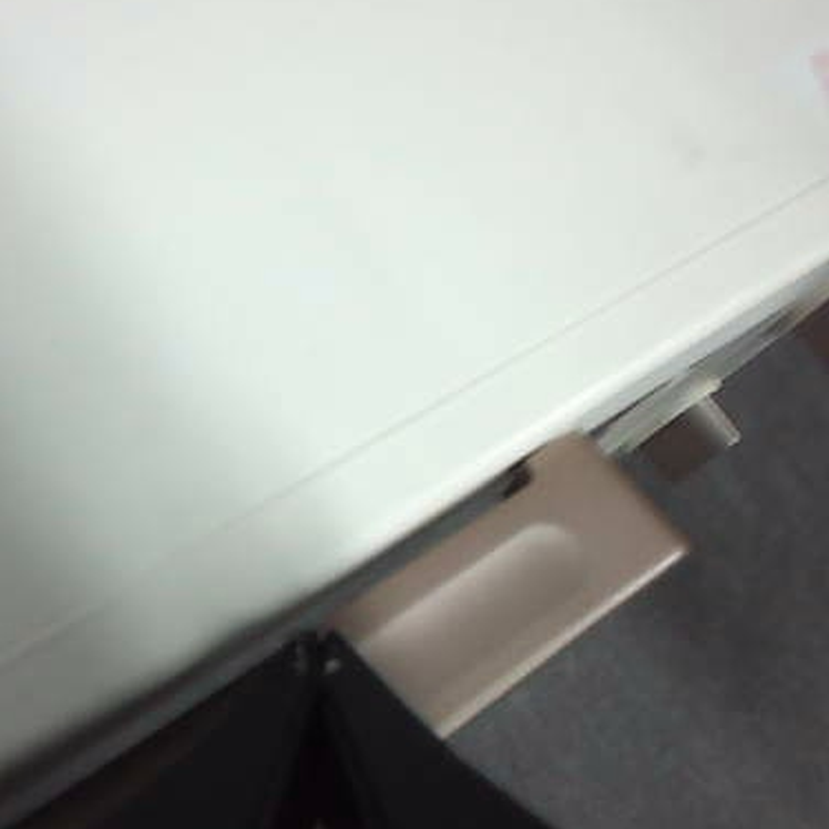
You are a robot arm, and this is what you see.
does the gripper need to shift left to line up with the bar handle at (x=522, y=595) no
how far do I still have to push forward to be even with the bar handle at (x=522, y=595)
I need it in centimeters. 3.0 cm
